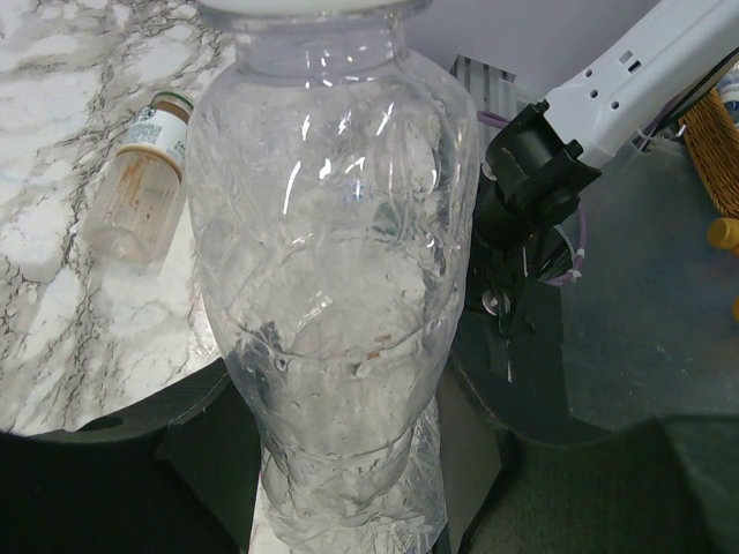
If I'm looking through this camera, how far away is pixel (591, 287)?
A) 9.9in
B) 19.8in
B) 19.8in
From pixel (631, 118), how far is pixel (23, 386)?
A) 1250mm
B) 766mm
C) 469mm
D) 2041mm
C) 469mm
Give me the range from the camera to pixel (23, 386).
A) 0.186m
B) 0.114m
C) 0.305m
C) 0.305m
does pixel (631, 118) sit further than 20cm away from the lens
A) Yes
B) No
A) Yes
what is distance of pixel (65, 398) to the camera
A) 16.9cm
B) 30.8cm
B) 30.8cm
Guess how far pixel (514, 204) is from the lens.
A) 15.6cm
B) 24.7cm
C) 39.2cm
C) 39.2cm
